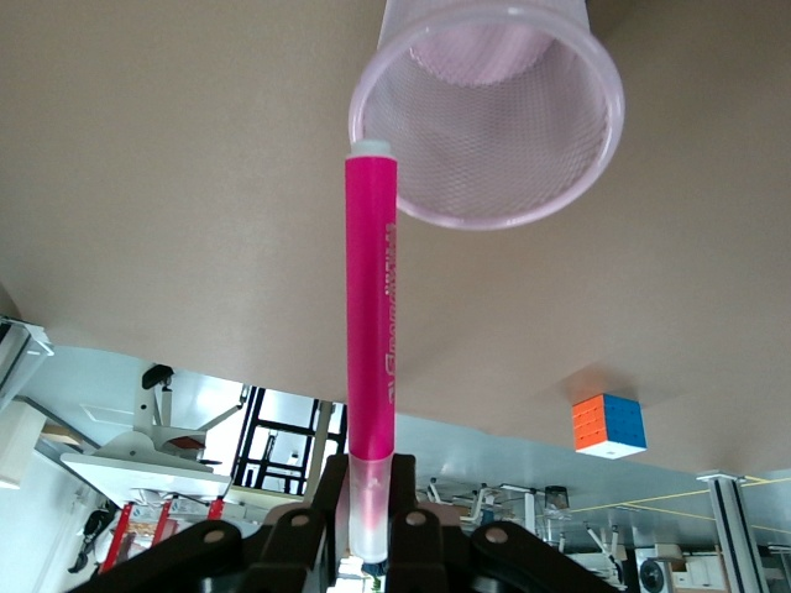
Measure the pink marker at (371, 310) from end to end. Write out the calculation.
Real size ≈ 12.8 cm
Edges: (371, 140), (371, 561)
Size in the image = 561 - 140 = 421 px
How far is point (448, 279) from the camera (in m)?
0.400
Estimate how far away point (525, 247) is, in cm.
35.6
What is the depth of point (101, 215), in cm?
36.3
